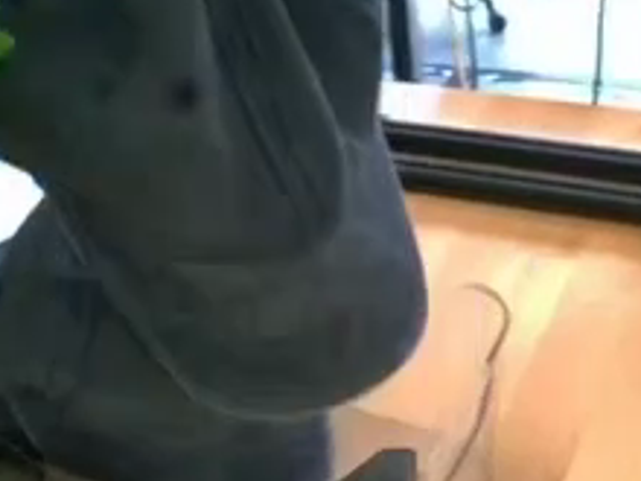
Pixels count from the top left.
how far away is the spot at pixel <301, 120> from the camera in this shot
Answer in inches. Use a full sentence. The estimated depth of the spot at pixel <301, 120> from the camera is 12.8in.
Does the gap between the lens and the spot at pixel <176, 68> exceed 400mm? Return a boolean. False
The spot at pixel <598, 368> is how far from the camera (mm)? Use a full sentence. The z-distance from the camera to the spot at pixel <598, 368> is 569mm.
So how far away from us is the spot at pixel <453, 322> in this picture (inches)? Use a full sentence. The distance from the camera to the spot at pixel <453, 322> is 24.7in.
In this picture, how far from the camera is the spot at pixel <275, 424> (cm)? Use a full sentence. Looking through the camera, the spot at pixel <275, 424> is about 39.0cm away.
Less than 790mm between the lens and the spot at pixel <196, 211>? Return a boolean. True
